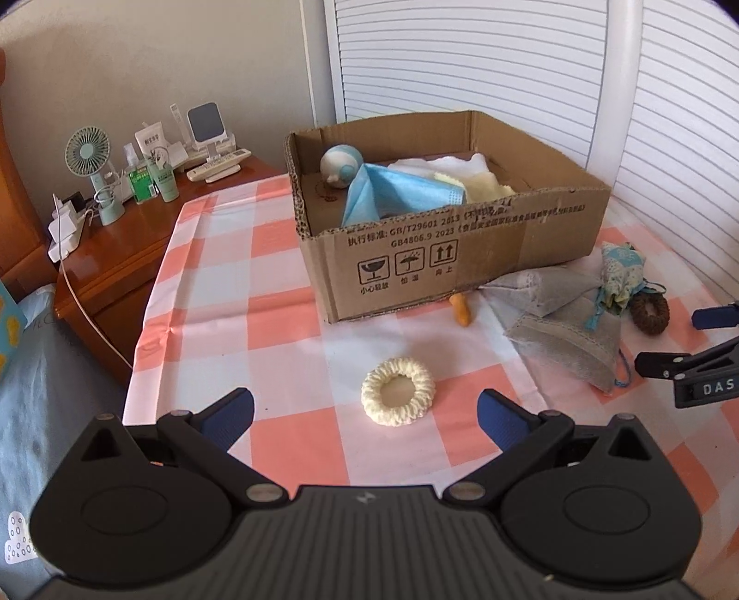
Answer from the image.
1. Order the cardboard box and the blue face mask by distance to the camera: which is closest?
The cardboard box
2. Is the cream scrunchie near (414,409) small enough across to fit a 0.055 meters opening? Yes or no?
Yes
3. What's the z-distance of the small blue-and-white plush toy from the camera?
Around 0.322 meters
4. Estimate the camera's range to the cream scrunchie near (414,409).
Around 0.184 meters
